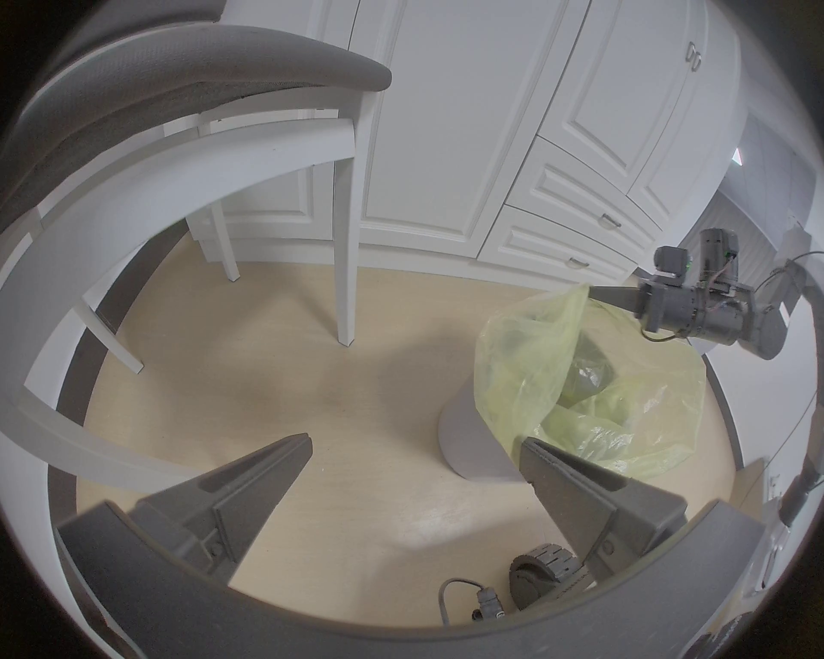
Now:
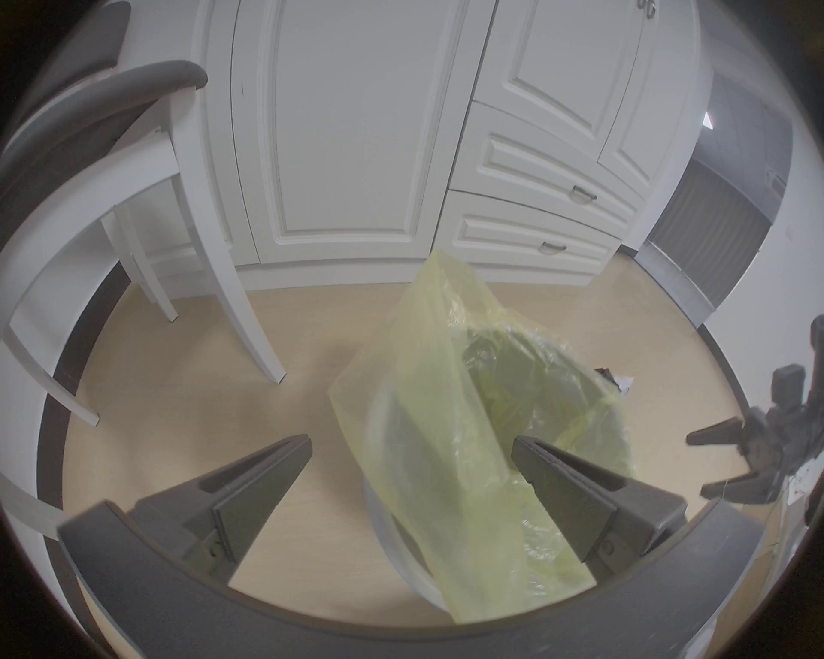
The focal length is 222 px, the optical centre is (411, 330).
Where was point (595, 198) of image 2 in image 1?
[619, 226]
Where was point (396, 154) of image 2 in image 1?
[470, 169]
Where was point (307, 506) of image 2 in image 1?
[373, 450]
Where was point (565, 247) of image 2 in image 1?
[588, 264]
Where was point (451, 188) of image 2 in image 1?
[506, 203]
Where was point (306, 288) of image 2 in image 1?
[366, 268]
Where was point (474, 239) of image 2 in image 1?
[516, 247]
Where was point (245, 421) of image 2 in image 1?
[317, 375]
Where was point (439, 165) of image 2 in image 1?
[501, 184]
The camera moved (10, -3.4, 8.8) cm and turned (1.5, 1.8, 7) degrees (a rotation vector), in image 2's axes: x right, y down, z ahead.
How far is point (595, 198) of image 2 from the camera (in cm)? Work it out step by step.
Same point in image 1: (619, 226)
Lens distortion: too large to triangulate
Depth ≈ 45.9 cm
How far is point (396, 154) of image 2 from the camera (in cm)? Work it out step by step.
Same point in image 1: (470, 169)
Lens distortion: too large to triangulate
Depth ≈ 33.5 cm
